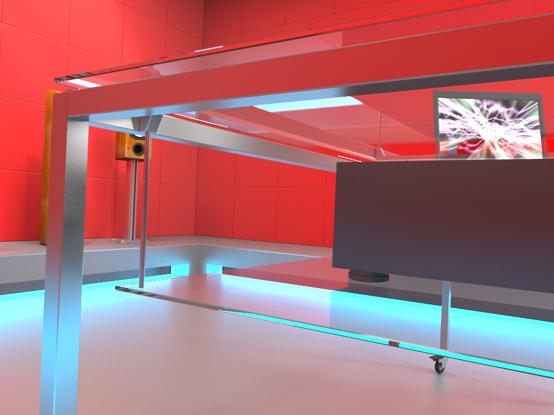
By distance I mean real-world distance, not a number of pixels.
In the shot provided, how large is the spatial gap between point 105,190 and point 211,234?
119cm

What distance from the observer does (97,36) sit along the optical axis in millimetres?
3896

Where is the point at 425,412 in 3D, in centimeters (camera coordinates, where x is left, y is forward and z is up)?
(-43, 139, -59)

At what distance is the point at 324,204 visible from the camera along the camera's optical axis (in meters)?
4.12

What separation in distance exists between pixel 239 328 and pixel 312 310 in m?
1.87

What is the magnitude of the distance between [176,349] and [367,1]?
3269 mm

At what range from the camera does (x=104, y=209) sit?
4013mm

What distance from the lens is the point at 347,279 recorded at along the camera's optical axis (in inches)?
25.7

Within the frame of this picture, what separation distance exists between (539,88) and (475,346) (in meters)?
0.23

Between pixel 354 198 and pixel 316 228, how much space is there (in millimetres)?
3549

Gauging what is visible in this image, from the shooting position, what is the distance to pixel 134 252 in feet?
10.8

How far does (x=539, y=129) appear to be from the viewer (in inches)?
23.7

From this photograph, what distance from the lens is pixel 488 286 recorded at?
2.10 feet

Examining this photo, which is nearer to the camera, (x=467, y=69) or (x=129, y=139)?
(x=467, y=69)

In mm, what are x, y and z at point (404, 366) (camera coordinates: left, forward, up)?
(-477, 1789, -594)

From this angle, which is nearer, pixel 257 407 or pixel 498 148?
pixel 498 148

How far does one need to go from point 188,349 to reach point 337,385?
63 cm

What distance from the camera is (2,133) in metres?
3.31

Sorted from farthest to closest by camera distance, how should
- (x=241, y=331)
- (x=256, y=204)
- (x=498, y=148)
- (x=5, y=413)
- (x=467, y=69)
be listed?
1. (x=256, y=204)
2. (x=241, y=331)
3. (x=5, y=413)
4. (x=498, y=148)
5. (x=467, y=69)

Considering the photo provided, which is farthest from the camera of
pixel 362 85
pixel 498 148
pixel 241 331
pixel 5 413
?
pixel 241 331

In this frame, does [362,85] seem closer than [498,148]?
Yes

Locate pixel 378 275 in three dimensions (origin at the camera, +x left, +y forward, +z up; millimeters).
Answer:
(-134, 632, -90)

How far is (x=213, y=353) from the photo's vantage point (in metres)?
1.84
